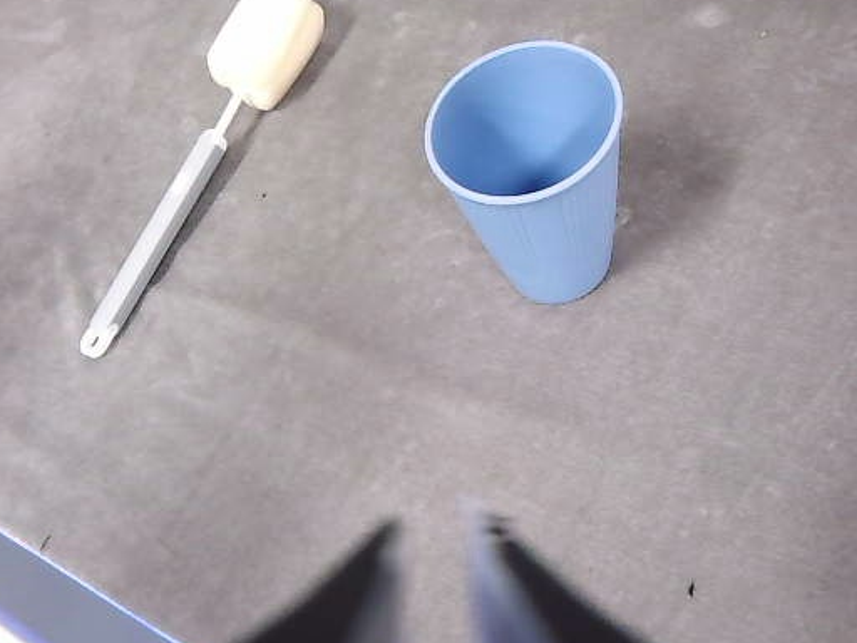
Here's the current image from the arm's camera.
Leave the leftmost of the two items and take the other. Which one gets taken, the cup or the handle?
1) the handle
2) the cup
2
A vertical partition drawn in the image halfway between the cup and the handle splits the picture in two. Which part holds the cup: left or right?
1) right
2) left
1
